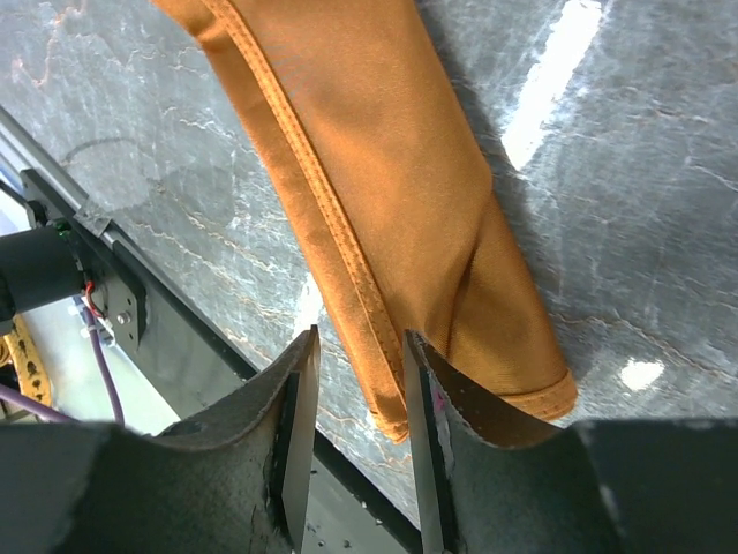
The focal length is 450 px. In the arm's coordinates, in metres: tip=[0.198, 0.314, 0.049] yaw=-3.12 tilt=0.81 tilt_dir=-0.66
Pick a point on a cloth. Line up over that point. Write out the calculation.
Cloth: pixel (337, 85)
Where the gripper would land: (398, 317)
Offset right in the picture ≈ -0.028 m
Offset up in the picture ≈ 0.078 m
Picture right, in the arm's axes = (cos(yaw), sin(yaw)) = (cos(-3.12), sin(-3.12)) = (-1.000, -0.022)
Picture up, in the arm's axes = (-sin(yaw), cos(yaw)) = (0.022, -1.000)
Move = offset right × picture right + offset up × picture up = -0.028 × (-1.000, -0.022) + 0.078 × (0.022, -1.000) = (0.030, -0.077) m
New position = tip + move = (0.198, 0.314) + (0.030, -0.077) = (0.228, 0.237) m
Distance to move = √(0.030² + (-0.077)²) = 0.083 m
Lined up to begin with (within 0.02 m)? 0.083 ≥ 0.02, so no
